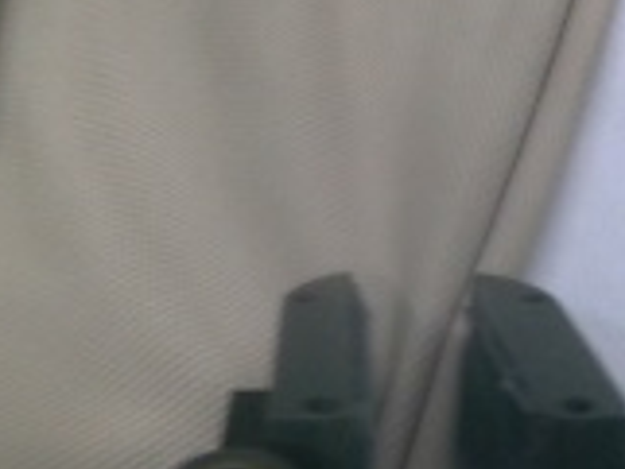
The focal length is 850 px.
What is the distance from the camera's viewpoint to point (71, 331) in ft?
0.341

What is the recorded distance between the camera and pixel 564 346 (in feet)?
0.270

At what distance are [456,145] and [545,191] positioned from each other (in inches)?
0.55

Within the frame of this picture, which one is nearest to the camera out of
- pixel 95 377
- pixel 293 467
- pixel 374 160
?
pixel 293 467

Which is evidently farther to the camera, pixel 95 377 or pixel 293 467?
pixel 95 377

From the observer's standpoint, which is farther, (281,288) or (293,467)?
(281,288)

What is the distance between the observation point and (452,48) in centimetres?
13.4

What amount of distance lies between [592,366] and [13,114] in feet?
0.317

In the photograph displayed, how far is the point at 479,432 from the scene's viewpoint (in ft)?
0.286

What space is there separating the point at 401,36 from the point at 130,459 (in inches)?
3.14

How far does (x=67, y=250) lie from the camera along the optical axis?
0.374 ft

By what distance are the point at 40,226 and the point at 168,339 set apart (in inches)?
1.11

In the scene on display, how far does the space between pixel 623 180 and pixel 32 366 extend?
8.3 cm

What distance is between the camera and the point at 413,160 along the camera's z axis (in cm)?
12.1

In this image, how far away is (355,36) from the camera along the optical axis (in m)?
0.139

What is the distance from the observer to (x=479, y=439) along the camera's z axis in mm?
87

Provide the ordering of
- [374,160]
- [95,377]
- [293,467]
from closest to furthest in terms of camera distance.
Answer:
[293,467] → [95,377] → [374,160]

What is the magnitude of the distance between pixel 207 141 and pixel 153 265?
0.082 ft

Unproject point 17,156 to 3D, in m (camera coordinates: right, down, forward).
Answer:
(-0.044, -0.011, 0.128)

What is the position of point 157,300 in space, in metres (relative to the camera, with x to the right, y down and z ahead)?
(-0.020, 0.008, 0.107)

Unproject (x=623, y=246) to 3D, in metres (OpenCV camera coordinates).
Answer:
(0.043, 0.002, 0.116)

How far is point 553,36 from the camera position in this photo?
0.132 m
